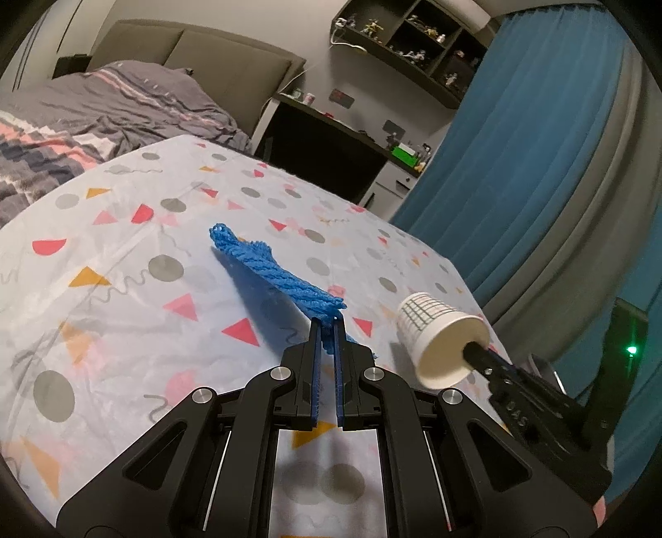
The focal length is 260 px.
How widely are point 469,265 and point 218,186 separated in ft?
2.689

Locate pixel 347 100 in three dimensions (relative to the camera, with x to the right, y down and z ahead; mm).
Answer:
(146, -1194, 1564)

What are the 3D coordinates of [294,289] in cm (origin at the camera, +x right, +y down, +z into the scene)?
(-1.7, 1.4, 13.3)

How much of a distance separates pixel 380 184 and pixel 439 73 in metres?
0.972

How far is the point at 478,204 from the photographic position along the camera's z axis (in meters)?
0.846

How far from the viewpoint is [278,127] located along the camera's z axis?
4.626ft

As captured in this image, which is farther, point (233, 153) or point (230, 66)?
point (230, 66)

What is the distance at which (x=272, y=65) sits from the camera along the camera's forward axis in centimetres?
118.9

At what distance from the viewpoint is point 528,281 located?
1.756ft

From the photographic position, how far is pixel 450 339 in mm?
171

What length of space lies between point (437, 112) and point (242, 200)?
195.9 cm

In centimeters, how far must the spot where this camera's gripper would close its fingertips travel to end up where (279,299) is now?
10.3

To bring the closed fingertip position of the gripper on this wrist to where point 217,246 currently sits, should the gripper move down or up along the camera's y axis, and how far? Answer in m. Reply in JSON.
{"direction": "up", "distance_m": 0.051}

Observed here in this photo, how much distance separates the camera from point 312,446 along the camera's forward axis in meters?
0.129

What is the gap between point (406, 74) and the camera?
1391 mm

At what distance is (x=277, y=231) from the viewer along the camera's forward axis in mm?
317

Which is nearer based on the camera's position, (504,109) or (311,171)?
(504,109)

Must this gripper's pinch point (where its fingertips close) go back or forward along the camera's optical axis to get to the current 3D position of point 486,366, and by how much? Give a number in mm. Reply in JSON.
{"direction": "forward", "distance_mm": 23}

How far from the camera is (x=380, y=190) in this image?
1394 mm

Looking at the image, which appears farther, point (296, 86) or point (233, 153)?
point (296, 86)

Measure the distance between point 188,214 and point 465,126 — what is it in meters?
1.386

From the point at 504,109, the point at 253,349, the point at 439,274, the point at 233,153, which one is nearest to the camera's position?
the point at 253,349

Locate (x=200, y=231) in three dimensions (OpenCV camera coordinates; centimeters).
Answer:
(-13.0, -3.2, 23.5)

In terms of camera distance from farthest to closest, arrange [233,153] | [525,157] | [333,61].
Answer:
[333,61] → [525,157] → [233,153]

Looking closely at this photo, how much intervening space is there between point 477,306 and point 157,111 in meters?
1.463

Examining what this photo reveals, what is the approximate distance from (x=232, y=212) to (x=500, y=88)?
4.740 feet

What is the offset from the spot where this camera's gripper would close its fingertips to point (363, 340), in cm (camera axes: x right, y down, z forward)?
(3.6, 4.2, 10.8)
